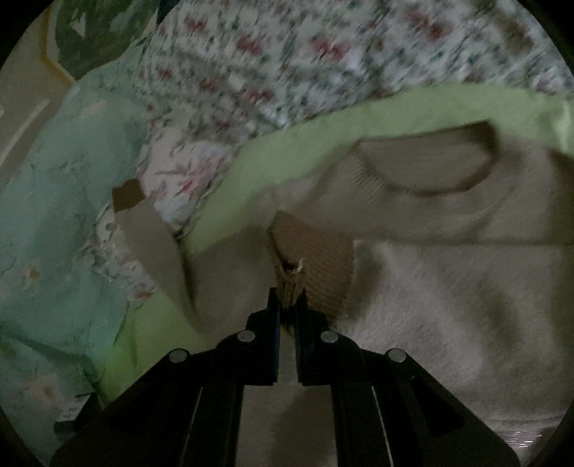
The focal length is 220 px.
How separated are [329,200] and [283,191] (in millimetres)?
79

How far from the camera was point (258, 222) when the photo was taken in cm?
29.1

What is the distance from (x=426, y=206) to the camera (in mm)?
161

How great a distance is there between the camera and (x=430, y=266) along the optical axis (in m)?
0.137

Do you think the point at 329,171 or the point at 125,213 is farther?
the point at 125,213

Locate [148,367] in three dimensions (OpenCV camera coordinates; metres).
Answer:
(-0.247, 0.234, 0.294)

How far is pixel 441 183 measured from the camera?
15.7cm

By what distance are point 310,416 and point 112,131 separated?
624 mm

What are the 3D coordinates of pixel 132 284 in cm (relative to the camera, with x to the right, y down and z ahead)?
(-36.2, 11.1, 42.9)

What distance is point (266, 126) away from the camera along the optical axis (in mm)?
391

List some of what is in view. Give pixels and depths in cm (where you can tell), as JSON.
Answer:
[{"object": "pale teal floral bedcover", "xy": [53, 222]}, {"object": "neckline", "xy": [423, 169], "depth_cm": 17.6}]

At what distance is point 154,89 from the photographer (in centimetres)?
35.9

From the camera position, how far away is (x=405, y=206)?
0.576 feet

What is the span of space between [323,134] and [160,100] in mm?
403

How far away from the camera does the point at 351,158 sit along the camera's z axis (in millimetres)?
222

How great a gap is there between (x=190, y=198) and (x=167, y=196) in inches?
1.95

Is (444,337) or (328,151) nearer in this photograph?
(444,337)

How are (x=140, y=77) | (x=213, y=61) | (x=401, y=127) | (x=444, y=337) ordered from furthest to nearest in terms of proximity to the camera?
(x=140, y=77)
(x=213, y=61)
(x=401, y=127)
(x=444, y=337)
